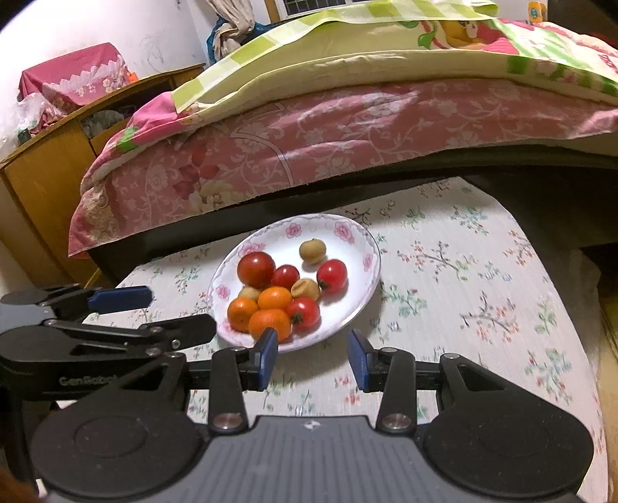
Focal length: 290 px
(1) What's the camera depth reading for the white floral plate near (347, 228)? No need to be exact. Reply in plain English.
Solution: The white floral plate near (347, 228) is at a depth of 313 millimeters.
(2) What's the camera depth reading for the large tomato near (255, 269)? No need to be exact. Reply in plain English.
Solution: The large tomato near (255, 269) is at a depth of 293 millimeters.
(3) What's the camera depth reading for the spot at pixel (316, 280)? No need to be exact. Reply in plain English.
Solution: The spot at pixel (316, 280) is at a depth of 275 millimeters.
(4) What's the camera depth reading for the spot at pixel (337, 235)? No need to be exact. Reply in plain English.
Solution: The spot at pixel (337, 235) is at a depth of 324 millimeters.
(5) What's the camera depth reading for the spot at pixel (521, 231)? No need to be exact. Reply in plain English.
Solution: The spot at pixel (521, 231) is at a depth of 267 millimeters.
